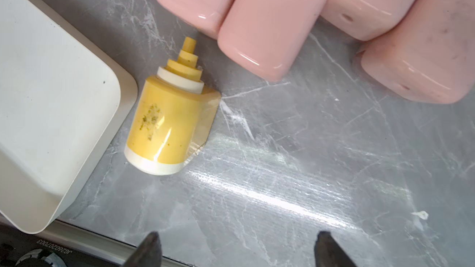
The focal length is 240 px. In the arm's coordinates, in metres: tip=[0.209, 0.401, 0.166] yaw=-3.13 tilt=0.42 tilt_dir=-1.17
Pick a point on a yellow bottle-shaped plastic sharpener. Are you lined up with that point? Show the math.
Yellow bottle-shaped plastic sharpener: at (177, 104)
Where the gripper would land: (265, 148)
Offset right in the image: about -0.054 m
Offset up in the image: about 0.046 m
Image right, in the arm's axes = (cos(yaw), sin(yaw)) = (cos(-3.13), sin(-3.13)) = (-1.000, -0.012)
Image up, in the arm's axes = (-sin(yaw), cos(yaw)) = (0.012, -1.000)
Move = offset right * image right + offset up * image up = -0.054 * (-1.000, -0.012) + 0.046 * (0.012, -1.000) = (0.055, -0.045) m
Target = tip + move = (0.209, 0.401) + (0.055, -0.045) = (0.264, 0.356) m
Distance to move = sqrt(0.055^2 + (-0.045)^2) = 0.071 m
Lined up (within 0.02 m)? 0.071 >= 0.02, so no
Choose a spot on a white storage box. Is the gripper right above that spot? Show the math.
White storage box: at (15, 98)
Where the gripper would land: (265, 148)
Offset right in the image: about -0.284 m
Offset up in the image: about 0.043 m
Image right, in the arm's axes = (cos(yaw), sin(yaw)) = (cos(-3.13), sin(-3.13)) = (-1.000, -0.012)
Image up, in the arm's axes = (-sin(yaw), cos(yaw)) = (0.012, -1.000)
Move = offset right * image right + offset up * image up = -0.284 * (-1.000, -0.012) + 0.043 * (0.012, -1.000) = (0.285, -0.040) m
Target = tip + move = (0.209, 0.401) + (0.285, -0.040) = (0.494, 0.361) m
Distance to move = sqrt(0.285^2 + (-0.040)^2) = 0.288 m
Lined up (within 0.02 m)? 0.288 >= 0.02, so no
